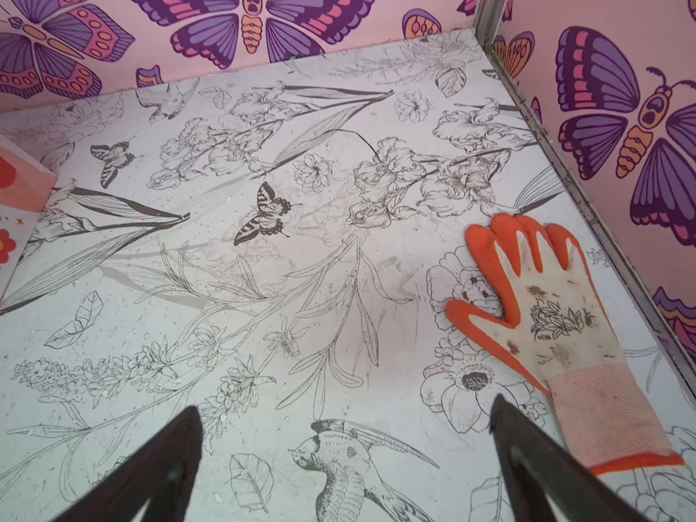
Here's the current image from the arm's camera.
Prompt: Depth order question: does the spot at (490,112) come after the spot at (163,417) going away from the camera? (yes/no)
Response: yes

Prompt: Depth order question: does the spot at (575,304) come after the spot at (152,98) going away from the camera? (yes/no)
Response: no

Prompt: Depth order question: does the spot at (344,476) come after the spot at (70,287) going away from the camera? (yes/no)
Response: no

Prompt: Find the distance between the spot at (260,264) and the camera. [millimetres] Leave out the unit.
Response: 334

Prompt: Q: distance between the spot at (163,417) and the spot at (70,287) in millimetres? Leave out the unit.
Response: 198

